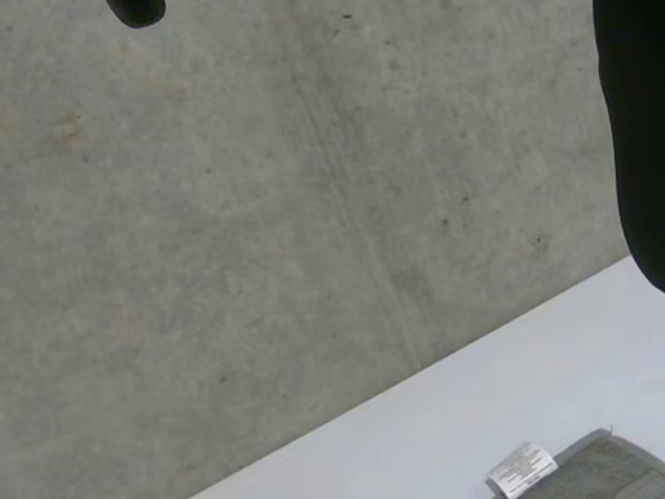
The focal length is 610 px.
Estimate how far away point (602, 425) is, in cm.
49.5
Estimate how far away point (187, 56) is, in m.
0.65
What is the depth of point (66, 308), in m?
0.61
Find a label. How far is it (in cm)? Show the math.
Position in the image: (519, 470)
Endpoints: (494, 490), (546, 451)
Size in the image = √((546 - 494)² + (490 - 451)²) = 65 px
Real size ≈ 4.9 cm
Depth = focal length × real size / size in the image = 610 × 4.9 / 65 = 46.0 cm
